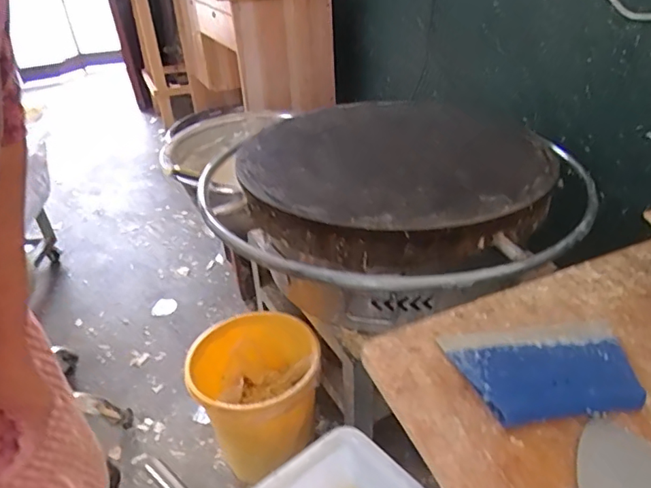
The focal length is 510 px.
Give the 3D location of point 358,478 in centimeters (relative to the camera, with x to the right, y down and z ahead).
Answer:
(4.0, 27.8, 60.1)

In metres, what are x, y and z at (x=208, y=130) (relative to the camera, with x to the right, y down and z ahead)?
(-0.343, -0.337, 1.548)

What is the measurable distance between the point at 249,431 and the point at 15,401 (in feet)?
1.629

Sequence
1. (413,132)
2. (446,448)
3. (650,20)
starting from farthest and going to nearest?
(413,132)
(650,20)
(446,448)

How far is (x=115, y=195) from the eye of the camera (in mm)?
2105

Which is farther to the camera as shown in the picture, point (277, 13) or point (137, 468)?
point (277, 13)

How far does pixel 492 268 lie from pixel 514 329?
133mm

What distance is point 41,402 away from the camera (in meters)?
0.461

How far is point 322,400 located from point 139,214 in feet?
3.812

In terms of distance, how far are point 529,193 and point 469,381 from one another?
0.402m

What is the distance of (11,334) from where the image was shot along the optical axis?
45.5 cm

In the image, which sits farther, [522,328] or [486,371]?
[522,328]

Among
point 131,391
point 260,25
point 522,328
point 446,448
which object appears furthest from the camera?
point 260,25

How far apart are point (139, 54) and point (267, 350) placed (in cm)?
214.7

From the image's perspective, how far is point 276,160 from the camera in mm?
932

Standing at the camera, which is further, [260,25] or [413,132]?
[260,25]

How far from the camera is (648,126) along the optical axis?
3.160ft

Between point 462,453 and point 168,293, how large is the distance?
1257 millimetres

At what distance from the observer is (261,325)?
1.051m

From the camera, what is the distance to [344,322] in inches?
34.07

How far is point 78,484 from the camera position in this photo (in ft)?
1.853

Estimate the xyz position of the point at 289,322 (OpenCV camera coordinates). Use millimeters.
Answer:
(-72, 160, 1047)

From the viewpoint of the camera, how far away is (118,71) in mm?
2671
